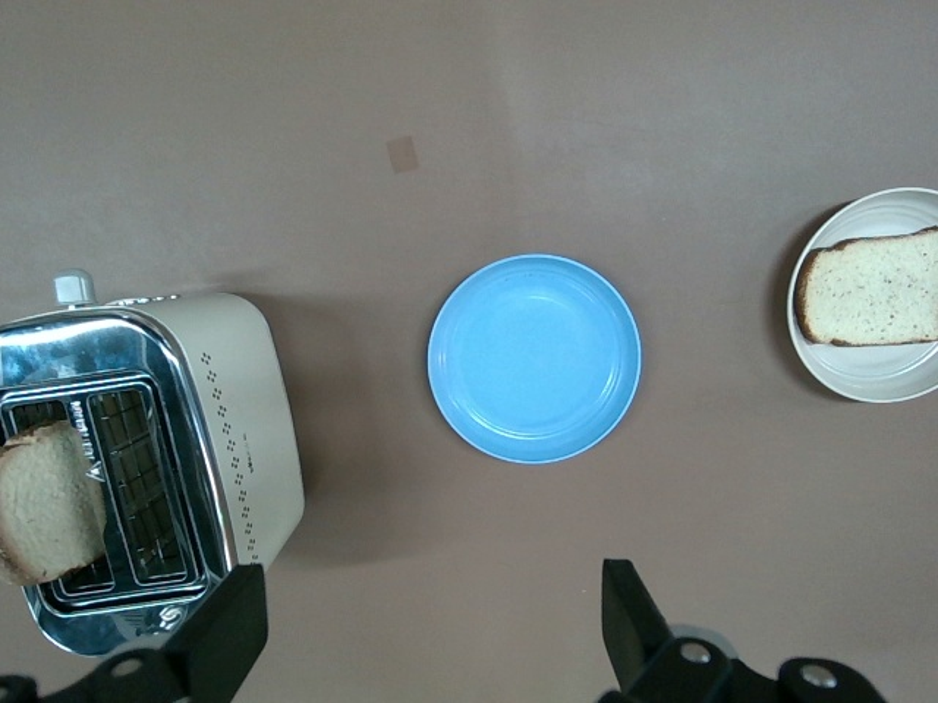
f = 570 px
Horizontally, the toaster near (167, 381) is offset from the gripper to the left.
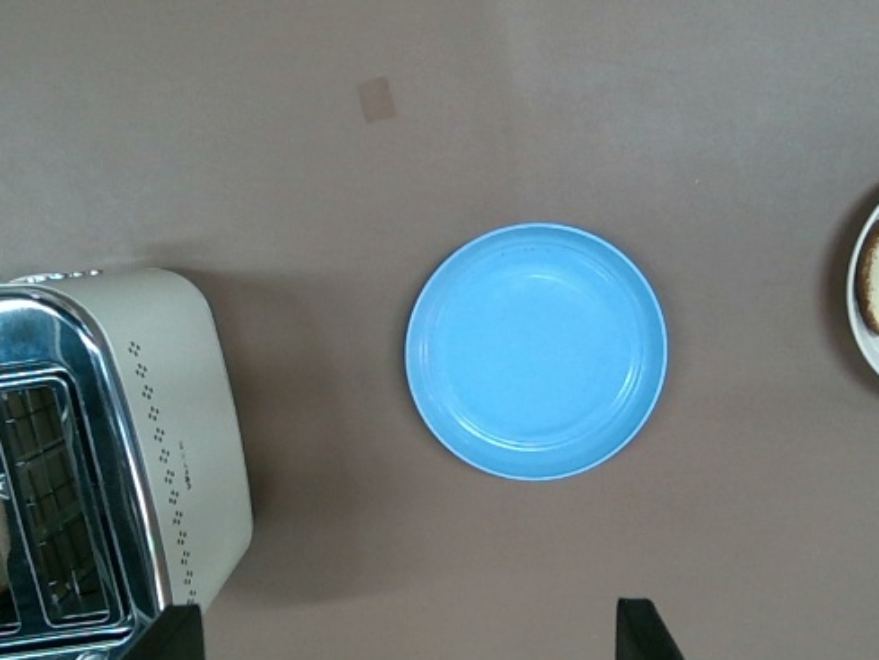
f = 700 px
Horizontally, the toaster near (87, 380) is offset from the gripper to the left.
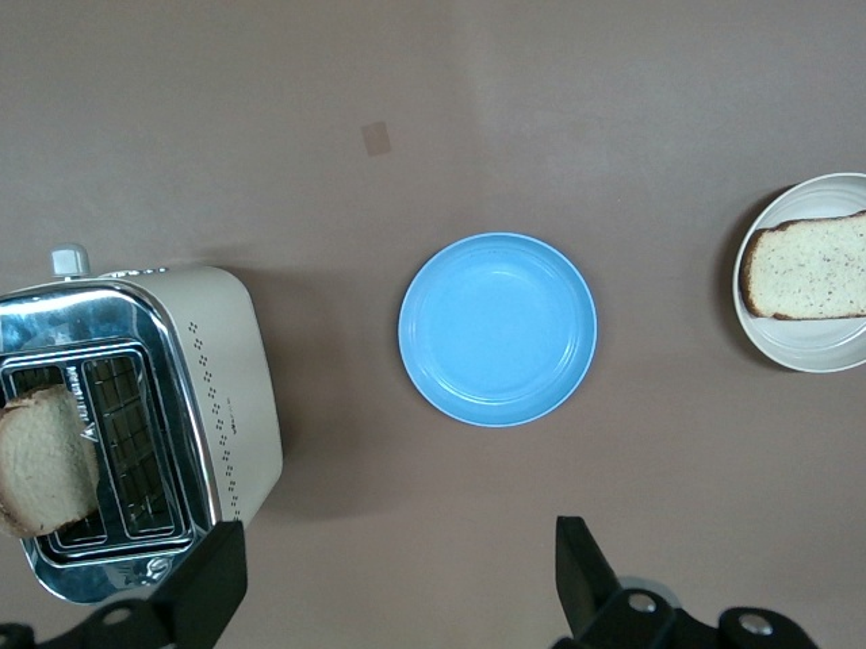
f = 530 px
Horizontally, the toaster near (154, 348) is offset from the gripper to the left.
